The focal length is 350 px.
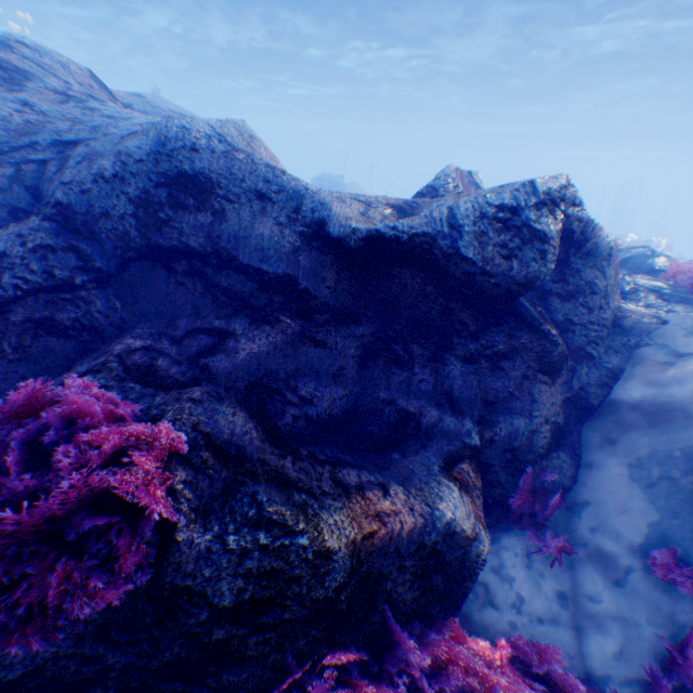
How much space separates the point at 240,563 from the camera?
207 centimetres

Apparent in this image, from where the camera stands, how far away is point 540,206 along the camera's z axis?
348 cm

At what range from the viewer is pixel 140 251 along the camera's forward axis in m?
3.76

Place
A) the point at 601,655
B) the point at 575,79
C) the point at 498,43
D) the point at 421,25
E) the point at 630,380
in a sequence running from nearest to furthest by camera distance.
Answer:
the point at 601,655 < the point at 630,380 < the point at 421,25 < the point at 498,43 < the point at 575,79

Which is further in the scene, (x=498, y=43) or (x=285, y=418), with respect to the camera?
(x=498, y=43)

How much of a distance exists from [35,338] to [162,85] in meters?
47.6

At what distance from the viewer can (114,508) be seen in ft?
6.86

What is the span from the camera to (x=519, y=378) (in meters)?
3.74

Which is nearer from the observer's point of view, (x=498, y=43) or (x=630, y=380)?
(x=630, y=380)

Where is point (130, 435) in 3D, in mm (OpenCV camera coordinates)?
(-1305, 540, 2094)

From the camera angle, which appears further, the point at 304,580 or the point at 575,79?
the point at 575,79

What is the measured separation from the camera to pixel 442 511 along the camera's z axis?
8.77ft

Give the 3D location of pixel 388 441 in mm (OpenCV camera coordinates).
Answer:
(463, 1053, 3850)

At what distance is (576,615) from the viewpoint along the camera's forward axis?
324cm

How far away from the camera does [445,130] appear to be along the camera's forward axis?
46312 millimetres

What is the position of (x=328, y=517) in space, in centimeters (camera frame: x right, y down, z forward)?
(-12, 117, 237)

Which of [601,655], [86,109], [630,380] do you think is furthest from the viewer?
[86,109]

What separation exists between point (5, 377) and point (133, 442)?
2.18m

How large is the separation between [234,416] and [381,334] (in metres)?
1.82

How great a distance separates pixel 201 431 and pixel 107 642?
50.7 inches

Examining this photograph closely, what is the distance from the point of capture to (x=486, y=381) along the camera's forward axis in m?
3.77

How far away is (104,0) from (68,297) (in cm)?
2841

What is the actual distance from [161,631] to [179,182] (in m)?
3.91
